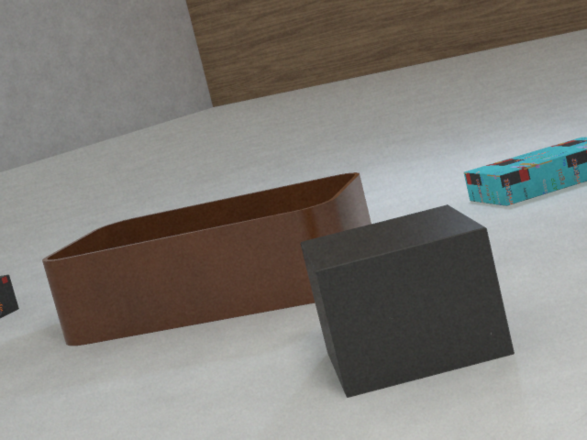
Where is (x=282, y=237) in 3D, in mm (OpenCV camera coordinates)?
(-11, 17, 1069)

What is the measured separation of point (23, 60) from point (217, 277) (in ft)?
12.258

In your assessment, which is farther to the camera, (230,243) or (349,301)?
(230,243)

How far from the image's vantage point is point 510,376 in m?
0.745

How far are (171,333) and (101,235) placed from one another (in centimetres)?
23.4

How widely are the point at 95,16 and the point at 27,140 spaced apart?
2.294 feet

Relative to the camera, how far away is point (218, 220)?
128.2 centimetres

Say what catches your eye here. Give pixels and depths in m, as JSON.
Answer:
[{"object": "bin", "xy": [199, 260], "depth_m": 1.092}]

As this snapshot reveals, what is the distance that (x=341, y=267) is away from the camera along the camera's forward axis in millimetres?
768

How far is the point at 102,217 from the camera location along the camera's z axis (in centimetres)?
216.4

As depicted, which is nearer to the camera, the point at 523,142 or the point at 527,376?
the point at 527,376

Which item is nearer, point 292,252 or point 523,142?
point 292,252

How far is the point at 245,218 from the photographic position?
4.181 ft

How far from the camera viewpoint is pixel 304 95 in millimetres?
4565

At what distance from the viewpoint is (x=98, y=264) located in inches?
43.95

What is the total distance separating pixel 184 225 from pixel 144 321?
0.651 ft

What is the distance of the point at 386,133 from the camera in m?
2.410

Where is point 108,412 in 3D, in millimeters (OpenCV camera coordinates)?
(-142, 148, 886)
